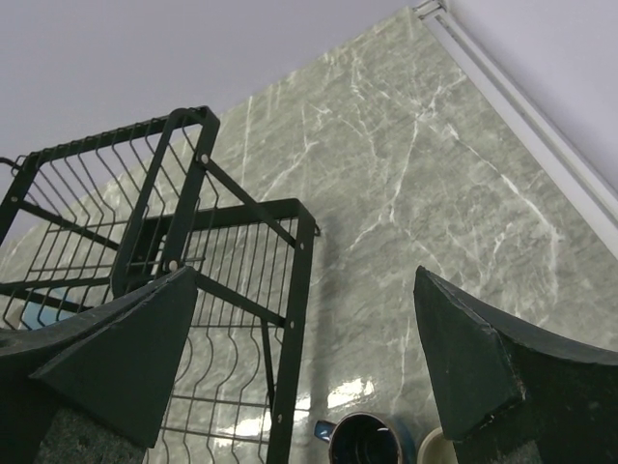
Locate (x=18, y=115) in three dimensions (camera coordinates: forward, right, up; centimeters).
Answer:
(65.0, -51.7, 19.9)

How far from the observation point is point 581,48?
0.37 meters

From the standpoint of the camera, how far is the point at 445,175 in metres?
0.49

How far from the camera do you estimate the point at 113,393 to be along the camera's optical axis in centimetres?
9.0

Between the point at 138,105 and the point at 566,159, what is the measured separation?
0.68 metres

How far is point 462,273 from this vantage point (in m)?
0.42

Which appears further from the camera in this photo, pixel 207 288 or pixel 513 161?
pixel 513 161

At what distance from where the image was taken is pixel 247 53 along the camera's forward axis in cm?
66.4

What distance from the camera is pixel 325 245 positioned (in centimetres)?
51.3

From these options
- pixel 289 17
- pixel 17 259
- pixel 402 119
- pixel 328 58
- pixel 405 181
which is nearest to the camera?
pixel 405 181

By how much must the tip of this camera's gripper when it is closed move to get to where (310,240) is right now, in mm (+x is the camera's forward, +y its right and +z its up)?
(333, -3, 6)

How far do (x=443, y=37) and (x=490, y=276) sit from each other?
0.40 metres

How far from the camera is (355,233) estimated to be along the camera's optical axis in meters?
0.50

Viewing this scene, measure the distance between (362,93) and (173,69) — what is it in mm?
331

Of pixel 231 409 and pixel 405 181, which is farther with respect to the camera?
pixel 405 181

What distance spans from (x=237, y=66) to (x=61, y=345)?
68.8cm

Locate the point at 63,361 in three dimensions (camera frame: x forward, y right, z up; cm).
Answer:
(7.2, -4.9, -2.5)

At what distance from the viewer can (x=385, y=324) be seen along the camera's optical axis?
43.4 cm

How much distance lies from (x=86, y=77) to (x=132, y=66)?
0.08 metres

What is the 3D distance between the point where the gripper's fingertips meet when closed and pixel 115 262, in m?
0.20

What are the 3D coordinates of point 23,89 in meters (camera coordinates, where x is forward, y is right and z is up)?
(0.617, -0.482, 0.231)

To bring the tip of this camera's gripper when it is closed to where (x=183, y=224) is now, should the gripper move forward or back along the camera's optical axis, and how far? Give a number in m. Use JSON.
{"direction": "forward", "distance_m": 0.147}

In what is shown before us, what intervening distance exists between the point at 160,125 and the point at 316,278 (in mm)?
259

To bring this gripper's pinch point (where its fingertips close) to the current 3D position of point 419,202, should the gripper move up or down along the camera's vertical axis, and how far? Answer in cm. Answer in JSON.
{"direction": "up", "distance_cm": 5.4}

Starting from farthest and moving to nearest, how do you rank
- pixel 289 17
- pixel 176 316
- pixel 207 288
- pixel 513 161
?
pixel 289 17 → pixel 513 161 → pixel 207 288 → pixel 176 316

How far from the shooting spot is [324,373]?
437 millimetres

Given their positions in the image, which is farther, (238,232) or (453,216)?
(238,232)
